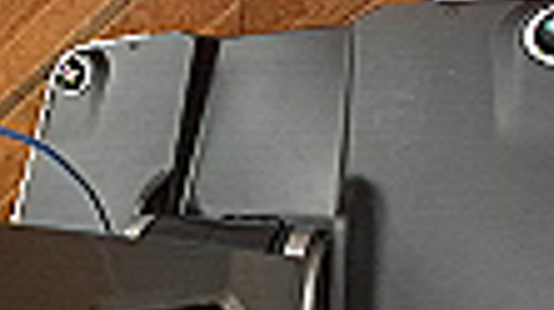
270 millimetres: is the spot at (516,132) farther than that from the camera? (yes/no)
Yes.

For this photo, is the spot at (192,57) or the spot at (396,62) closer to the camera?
The spot at (396,62).

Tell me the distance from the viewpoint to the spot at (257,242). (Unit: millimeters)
345 millimetres.

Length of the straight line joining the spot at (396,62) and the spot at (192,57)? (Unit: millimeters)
231 millimetres.

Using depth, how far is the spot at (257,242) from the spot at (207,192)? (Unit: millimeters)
164 millimetres.

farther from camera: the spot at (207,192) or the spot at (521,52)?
The spot at (207,192).

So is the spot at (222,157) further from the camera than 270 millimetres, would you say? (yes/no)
Yes.

